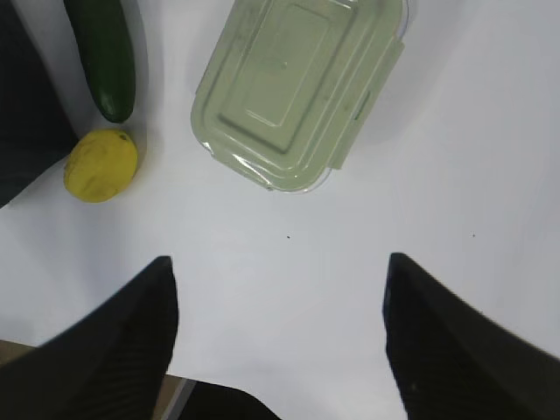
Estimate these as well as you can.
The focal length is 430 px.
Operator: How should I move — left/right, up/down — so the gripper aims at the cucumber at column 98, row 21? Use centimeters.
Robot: Left by 13 cm, up by 6 cm.
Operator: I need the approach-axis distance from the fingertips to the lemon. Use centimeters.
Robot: 21 cm.
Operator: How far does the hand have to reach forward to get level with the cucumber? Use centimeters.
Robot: 26 cm.
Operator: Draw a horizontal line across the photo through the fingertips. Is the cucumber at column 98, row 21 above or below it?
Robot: Above.
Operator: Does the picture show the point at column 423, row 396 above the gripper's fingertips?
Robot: No.
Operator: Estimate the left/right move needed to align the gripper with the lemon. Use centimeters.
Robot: Left by 13 cm.
